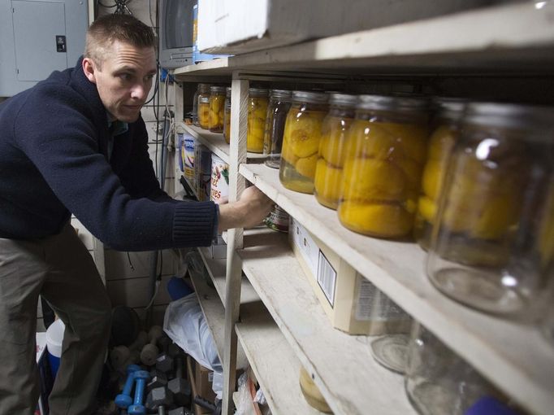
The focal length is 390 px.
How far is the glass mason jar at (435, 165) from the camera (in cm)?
46.4
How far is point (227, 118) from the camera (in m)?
1.328
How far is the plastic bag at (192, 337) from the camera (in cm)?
183.6
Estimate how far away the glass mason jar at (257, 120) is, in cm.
105.3
